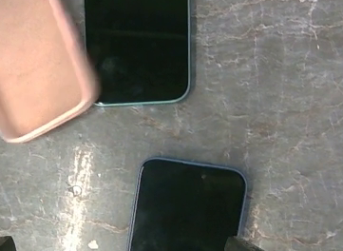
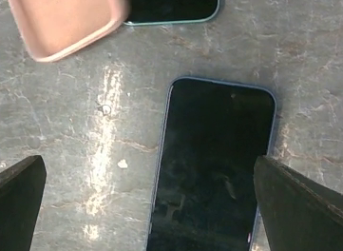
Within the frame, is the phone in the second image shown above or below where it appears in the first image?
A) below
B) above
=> B) above
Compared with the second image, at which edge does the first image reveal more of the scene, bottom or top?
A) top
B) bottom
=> A) top
